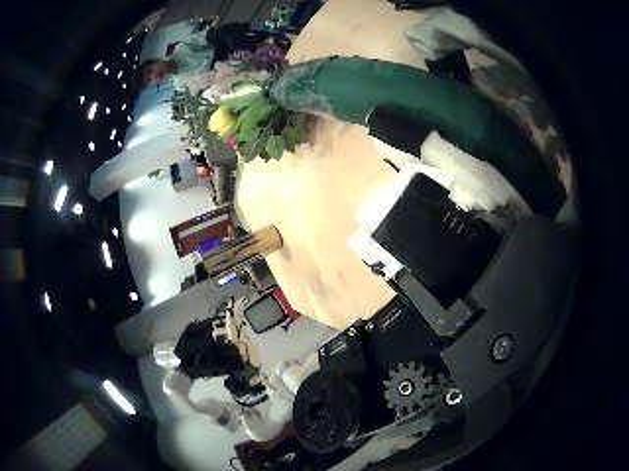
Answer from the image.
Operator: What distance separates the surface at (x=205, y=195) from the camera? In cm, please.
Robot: 365 cm
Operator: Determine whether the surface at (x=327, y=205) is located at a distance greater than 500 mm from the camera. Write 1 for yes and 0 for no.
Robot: 0
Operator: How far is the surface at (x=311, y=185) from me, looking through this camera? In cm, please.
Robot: 32 cm
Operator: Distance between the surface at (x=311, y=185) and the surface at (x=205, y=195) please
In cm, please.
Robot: 460 cm
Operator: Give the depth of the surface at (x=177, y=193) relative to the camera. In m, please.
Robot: 3.21 m
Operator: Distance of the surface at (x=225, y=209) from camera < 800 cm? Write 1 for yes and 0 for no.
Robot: 1
